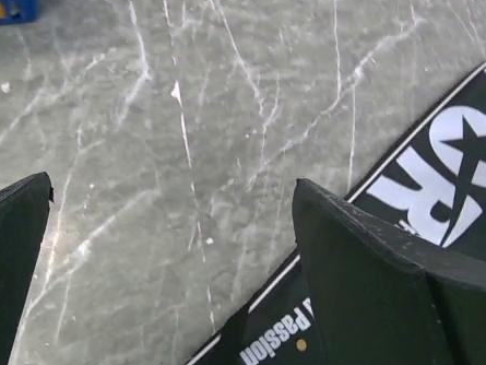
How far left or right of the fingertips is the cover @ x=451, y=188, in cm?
Estimate: 29.4 centimeters right.
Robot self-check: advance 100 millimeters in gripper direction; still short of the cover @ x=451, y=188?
Yes
